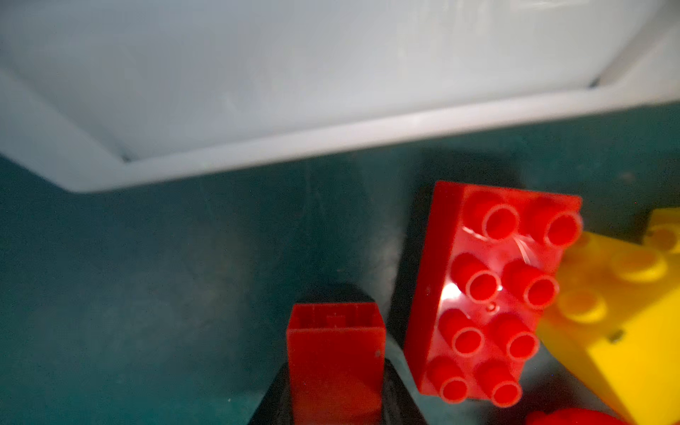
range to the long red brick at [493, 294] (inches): 2.7
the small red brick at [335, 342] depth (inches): 3.0
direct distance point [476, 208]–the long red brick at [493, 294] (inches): 0.9
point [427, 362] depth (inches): 3.0
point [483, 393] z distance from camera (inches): 3.1
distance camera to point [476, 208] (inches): 2.6
